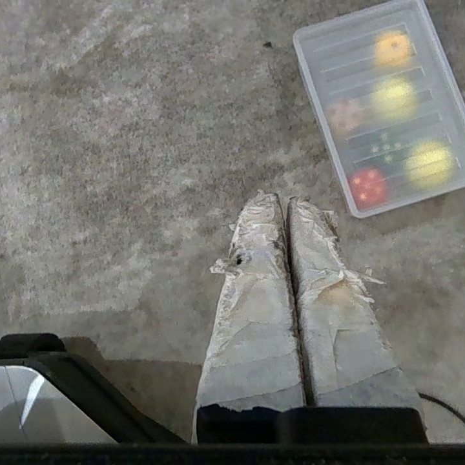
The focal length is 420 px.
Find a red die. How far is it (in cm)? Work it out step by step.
Pixel: (367, 187)
Opposite edges: (352, 195), (385, 181)
Span in the image = sqrt((385 - 352)^2 + (195 - 181)^2) = 36 px
Real span ≈ 4.9 cm
Depth = focal length * real span / span in the image = 420 * 4.9 / 36 = 57.2 cm
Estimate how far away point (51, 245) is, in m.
0.638
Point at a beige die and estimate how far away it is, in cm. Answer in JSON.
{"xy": [347, 114], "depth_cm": 57.2}
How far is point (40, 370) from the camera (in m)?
0.368
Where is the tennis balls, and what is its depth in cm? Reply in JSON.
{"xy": [431, 165], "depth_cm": 55.7}
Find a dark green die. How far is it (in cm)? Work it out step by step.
Pixel: (382, 147)
Opposite edges: (376, 140), (402, 165)
Span in the image = sqrt((402 - 376)^2 + (165 - 140)^2) = 36 px
Real span ≈ 4.9 cm
Depth = focal length * real span / span in the image = 420 * 4.9 / 36 = 57.2 cm
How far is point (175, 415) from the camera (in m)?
0.597
